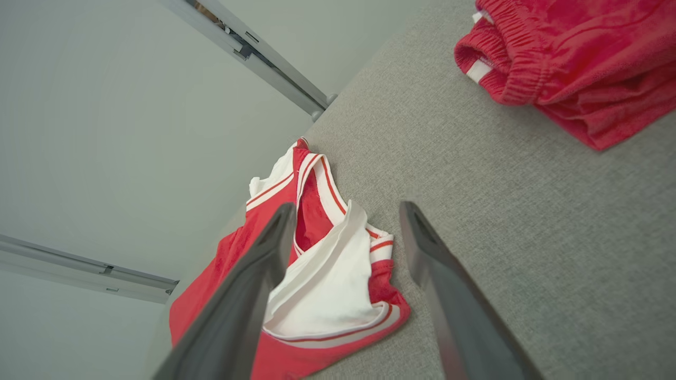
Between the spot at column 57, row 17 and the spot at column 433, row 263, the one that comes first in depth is the spot at column 433, row 263.
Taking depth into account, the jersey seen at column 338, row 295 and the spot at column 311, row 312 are 27 mm apart.
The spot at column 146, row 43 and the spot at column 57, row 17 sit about 184 mm from each other.
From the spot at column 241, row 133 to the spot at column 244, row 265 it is 790 mm.
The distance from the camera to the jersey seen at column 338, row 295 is 184 mm.
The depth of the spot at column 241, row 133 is 795 mm.
